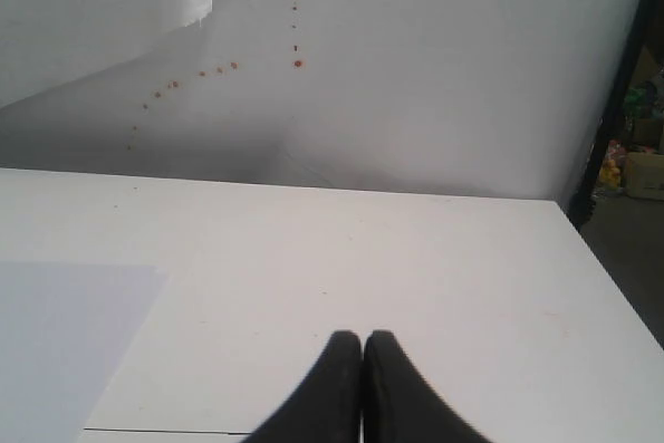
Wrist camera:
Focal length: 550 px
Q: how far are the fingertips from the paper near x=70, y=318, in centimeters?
41.3
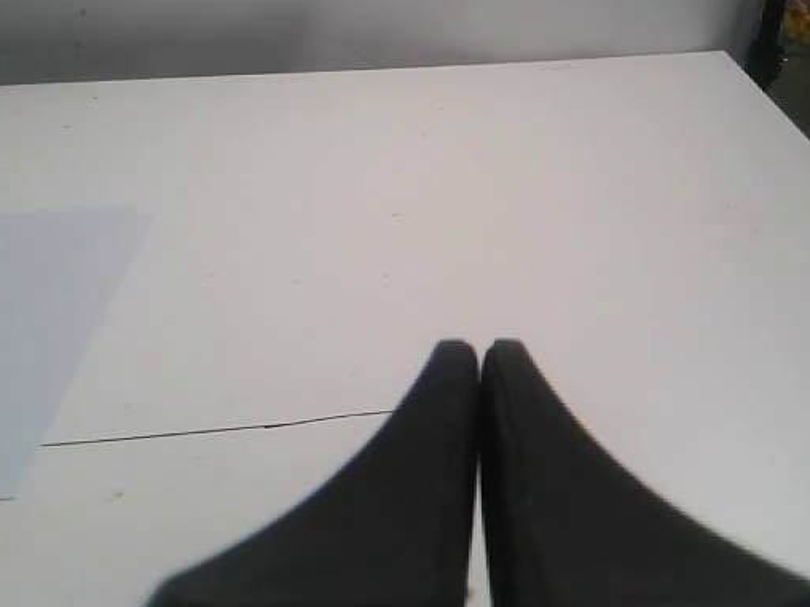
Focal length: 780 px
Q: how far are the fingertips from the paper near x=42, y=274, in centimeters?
40.1
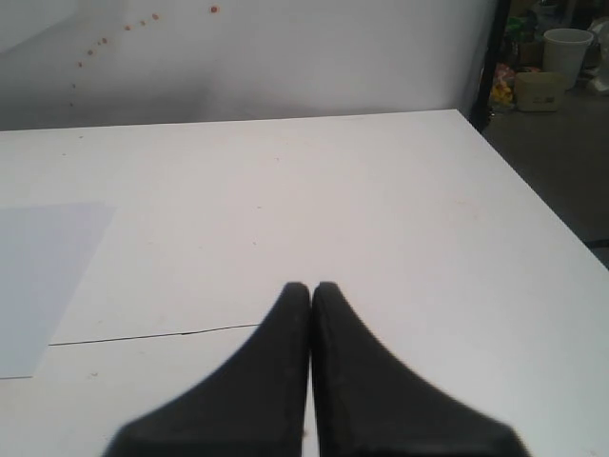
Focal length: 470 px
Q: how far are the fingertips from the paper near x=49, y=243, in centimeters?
40.1
